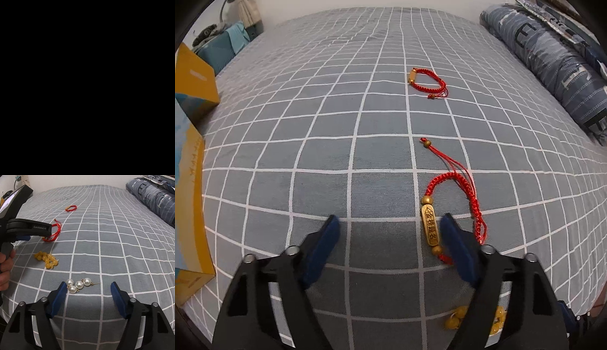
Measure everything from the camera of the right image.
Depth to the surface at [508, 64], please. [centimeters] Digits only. 36.5
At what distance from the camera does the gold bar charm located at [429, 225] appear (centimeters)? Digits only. 10.5
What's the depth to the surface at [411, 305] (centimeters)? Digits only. 8.4
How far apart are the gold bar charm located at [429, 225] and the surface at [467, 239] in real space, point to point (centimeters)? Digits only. 3.1
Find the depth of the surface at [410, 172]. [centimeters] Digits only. 12.7
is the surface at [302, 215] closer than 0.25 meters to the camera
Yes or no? Yes.
